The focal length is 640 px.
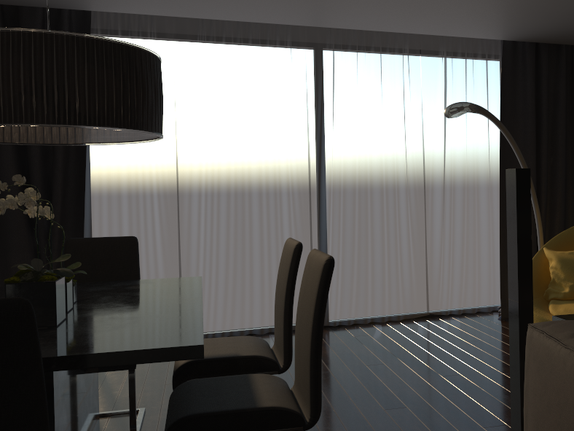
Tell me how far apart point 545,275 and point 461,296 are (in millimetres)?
1514

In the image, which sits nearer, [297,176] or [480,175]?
[297,176]

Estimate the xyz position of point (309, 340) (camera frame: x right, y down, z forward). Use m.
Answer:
(0.08, 0.42, 2.19)

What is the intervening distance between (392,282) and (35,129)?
13.1 feet

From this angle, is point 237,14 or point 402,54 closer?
point 237,14

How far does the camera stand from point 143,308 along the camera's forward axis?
2525 mm

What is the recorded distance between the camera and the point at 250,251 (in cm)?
551

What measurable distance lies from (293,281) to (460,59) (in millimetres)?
3826

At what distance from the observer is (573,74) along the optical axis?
5.75 metres

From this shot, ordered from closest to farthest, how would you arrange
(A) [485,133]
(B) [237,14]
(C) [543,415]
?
(C) [543,415]
(B) [237,14]
(A) [485,133]

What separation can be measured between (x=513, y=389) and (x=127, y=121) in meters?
1.95

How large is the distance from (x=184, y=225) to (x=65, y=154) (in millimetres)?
1024

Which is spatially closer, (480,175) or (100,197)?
(100,197)

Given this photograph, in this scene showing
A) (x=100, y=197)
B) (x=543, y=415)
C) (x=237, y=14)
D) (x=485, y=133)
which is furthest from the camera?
(x=485, y=133)

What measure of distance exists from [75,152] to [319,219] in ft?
6.58

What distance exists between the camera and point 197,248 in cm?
533

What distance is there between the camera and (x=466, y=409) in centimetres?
338

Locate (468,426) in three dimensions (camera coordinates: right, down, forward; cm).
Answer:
(90, 105, 313)

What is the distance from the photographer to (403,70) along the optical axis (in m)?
5.76

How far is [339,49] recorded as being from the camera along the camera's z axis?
5595 millimetres

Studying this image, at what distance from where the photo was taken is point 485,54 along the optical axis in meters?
5.90

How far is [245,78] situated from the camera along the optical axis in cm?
546

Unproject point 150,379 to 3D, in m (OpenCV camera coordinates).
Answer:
(-0.87, 1.06, 4.34)
